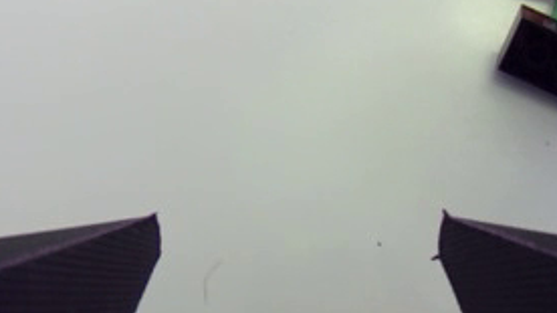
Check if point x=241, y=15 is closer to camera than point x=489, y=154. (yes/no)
no
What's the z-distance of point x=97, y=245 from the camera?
I'd estimate 8.4cm.
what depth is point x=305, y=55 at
Depth: 23.0cm.
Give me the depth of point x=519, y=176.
The camera is 20.1cm from point x=519, y=176.
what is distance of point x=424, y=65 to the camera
Approximately 22.0cm.
